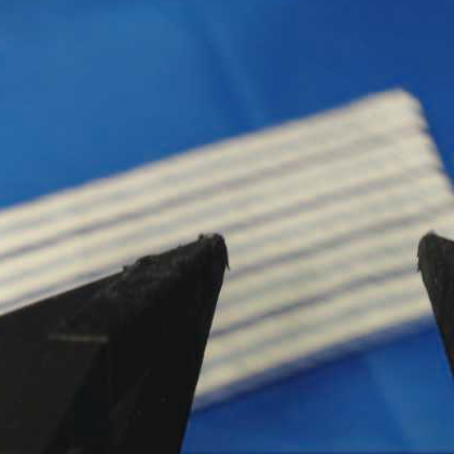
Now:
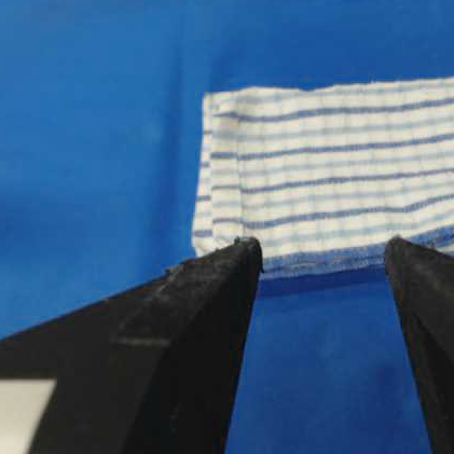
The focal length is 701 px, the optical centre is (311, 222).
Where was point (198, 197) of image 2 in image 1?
out of view
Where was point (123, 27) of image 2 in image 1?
out of view
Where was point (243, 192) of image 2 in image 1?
out of view
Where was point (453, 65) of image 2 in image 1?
[99, 156]
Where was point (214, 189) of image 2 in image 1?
out of view
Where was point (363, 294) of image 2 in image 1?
out of view
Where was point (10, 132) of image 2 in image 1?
out of view
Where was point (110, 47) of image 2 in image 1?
out of view
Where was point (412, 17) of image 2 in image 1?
[42, 97]
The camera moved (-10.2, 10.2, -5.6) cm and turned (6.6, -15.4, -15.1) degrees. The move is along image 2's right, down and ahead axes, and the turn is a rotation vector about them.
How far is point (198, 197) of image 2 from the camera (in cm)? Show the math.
Same point in image 1: out of view, so can't triangulate
Depth by eye ~ 40.7 cm
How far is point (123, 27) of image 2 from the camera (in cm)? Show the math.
Same point in image 1: out of view, so can't triangulate
Depth by eye ~ 53.2 cm
